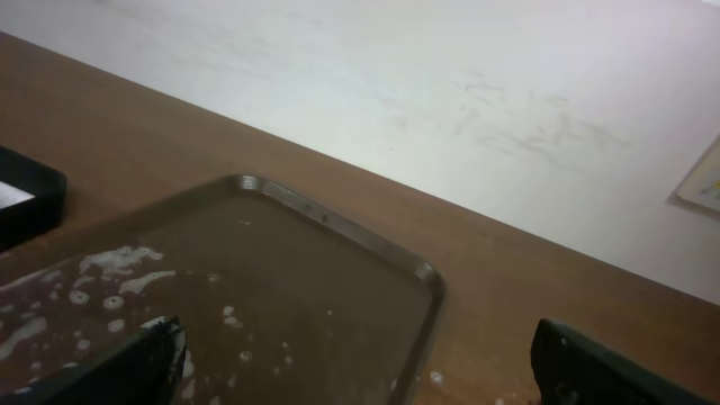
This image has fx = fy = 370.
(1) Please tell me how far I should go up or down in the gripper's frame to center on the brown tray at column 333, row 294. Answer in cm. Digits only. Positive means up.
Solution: -15.7
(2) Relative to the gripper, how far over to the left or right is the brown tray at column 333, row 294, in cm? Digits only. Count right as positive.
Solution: -2.4
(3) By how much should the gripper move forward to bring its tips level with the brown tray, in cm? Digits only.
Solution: 21.2
